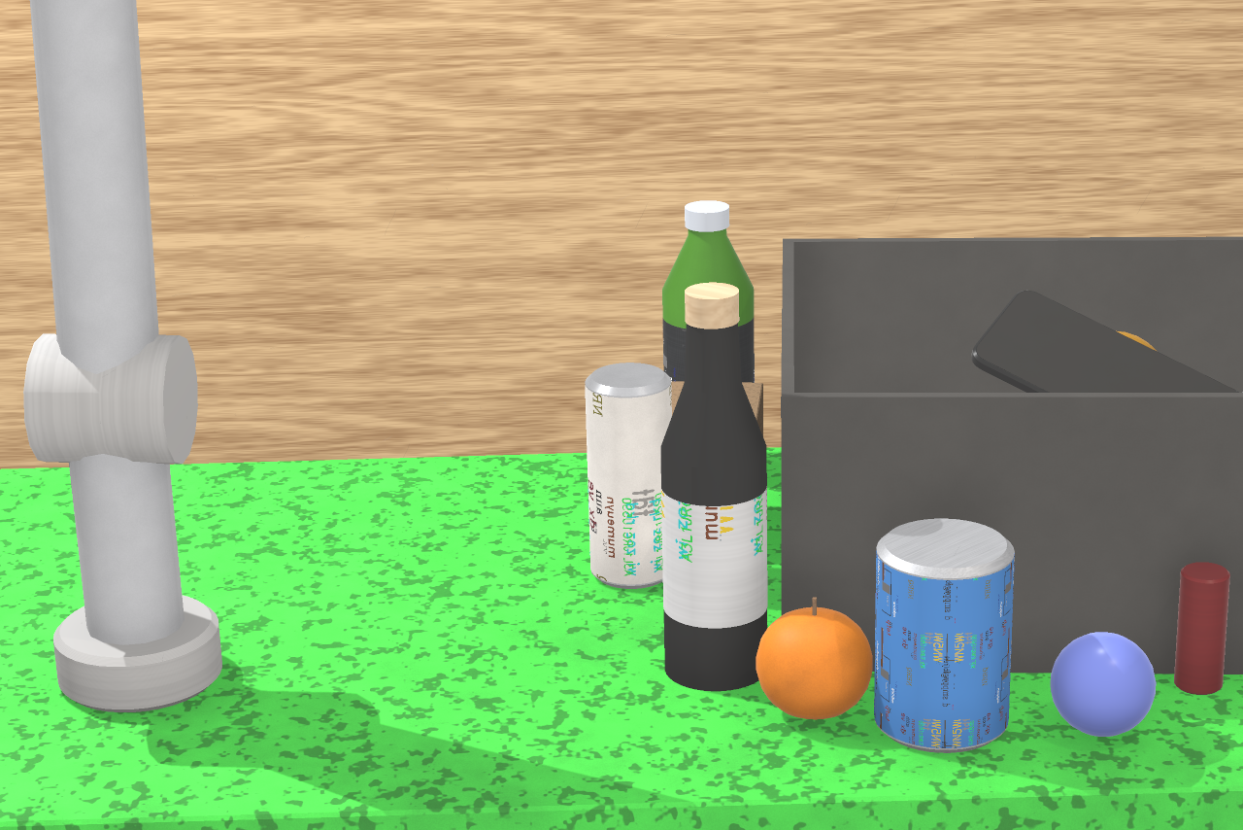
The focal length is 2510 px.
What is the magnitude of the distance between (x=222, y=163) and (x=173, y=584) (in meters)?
0.652

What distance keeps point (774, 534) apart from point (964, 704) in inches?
12.44

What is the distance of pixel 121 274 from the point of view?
136.7 centimetres

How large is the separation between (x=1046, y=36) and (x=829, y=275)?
423 mm

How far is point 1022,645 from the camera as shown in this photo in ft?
4.744

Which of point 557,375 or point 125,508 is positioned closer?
point 125,508

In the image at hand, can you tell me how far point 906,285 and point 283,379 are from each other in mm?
624

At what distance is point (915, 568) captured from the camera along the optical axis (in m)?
1.331

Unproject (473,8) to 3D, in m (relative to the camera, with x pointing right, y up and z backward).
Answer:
(-0.116, 0.319, -1.976)

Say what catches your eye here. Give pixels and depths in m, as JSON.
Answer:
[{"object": "bottle", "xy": [714, 507], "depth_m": 1.399}, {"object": "can", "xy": [943, 635], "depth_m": 1.336}]

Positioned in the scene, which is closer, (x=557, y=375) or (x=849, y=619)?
(x=849, y=619)

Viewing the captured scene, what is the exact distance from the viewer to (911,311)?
5.528ft

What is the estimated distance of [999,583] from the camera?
1.336 metres

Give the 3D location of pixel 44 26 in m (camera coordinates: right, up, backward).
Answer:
(-0.306, 0.205, -1.332)

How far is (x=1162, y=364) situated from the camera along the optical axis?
1495mm

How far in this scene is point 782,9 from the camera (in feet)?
6.497

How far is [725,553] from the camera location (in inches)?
55.48

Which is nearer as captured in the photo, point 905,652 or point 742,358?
point 905,652
